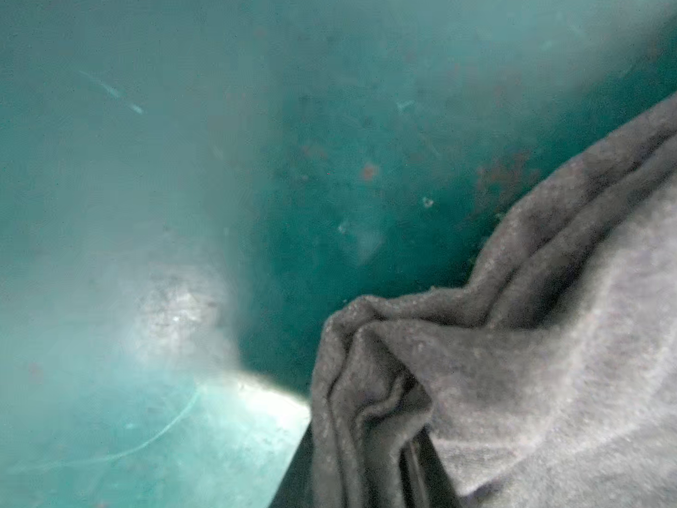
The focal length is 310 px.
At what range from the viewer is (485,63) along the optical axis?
0.066 metres

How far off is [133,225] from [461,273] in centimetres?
8.2

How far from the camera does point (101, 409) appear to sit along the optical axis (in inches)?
3.65

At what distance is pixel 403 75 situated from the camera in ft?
0.217

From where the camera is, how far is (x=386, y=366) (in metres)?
0.085

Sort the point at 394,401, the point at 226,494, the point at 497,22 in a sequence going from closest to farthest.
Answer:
the point at 497,22
the point at 394,401
the point at 226,494

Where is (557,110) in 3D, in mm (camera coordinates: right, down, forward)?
(52, -32, 70)

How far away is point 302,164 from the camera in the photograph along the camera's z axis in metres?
0.072

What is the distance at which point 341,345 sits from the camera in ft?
0.282

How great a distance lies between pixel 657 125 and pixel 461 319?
0.065 metres

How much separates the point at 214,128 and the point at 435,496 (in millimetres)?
86

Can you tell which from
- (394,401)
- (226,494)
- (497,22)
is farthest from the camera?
(226,494)

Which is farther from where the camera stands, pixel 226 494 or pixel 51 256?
pixel 226 494

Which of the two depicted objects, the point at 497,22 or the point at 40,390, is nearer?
the point at 497,22

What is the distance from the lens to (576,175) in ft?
0.246

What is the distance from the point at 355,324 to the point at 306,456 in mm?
31

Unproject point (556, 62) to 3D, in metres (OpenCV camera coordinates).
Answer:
(0.049, -0.041, 0.066)

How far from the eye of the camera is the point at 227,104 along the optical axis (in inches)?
2.63

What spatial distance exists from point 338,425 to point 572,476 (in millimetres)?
82

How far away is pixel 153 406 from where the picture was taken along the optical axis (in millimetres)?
94

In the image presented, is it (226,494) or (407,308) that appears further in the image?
(226,494)

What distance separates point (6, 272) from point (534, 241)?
126 mm

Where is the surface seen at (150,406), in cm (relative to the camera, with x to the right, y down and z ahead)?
(-5.2, 4.0, 9.4)
